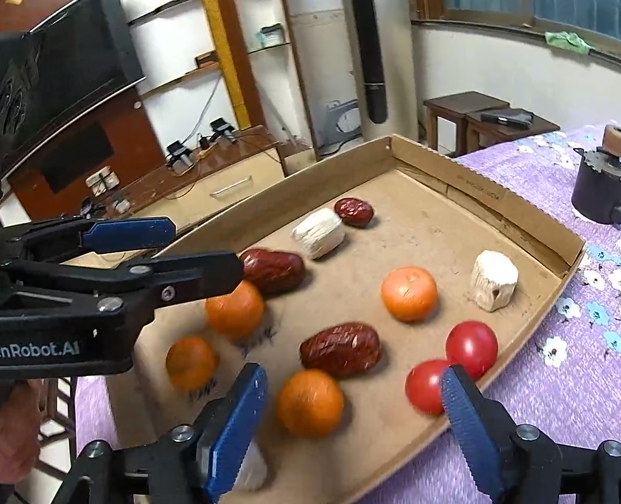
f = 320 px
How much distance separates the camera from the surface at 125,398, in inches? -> 6.4 inches
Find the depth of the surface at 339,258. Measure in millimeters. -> 236 millimeters
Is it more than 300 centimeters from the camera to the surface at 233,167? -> no
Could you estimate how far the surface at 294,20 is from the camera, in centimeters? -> 154.6 centimeters
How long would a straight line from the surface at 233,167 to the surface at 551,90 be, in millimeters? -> 1555 millimeters
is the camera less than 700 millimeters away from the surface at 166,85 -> no
